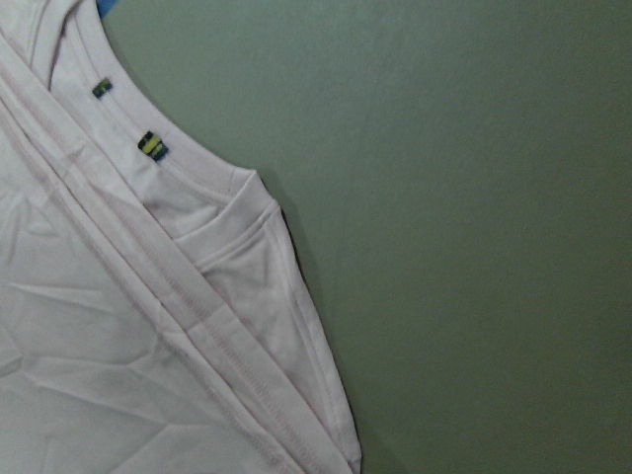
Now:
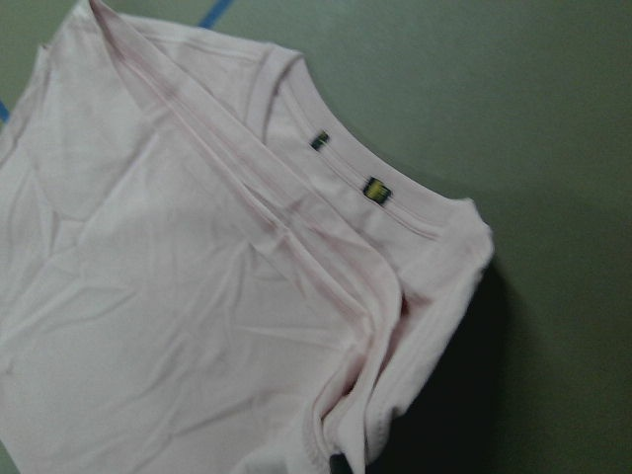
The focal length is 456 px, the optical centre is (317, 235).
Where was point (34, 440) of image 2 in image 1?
out of view
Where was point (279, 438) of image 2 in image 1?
out of view
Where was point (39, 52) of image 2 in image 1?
out of view
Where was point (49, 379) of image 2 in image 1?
out of view
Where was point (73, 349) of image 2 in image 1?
out of view
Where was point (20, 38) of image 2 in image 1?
out of view
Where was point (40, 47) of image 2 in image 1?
out of view
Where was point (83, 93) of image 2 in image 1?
out of view
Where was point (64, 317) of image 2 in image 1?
out of view
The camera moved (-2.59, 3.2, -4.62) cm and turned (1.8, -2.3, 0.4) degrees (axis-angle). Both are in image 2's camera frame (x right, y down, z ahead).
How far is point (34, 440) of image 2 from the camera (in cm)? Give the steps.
Same point in image 1: out of view, so can't triangulate
Estimated depth: about 35.0 cm
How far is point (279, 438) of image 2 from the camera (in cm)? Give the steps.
Same point in image 1: out of view, so can't triangulate
Estimated depth: about 27.7 cm
